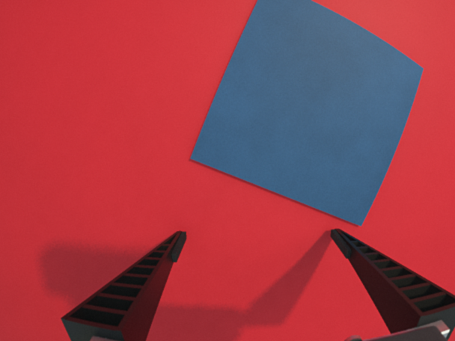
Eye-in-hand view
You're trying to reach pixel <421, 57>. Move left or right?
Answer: Pretty sure it's right.
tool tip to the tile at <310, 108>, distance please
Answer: Around 0.071 m, I'd say.
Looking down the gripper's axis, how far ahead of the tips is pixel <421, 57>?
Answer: 0.007 m in the pointing direction.
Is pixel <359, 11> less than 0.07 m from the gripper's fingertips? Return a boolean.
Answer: False
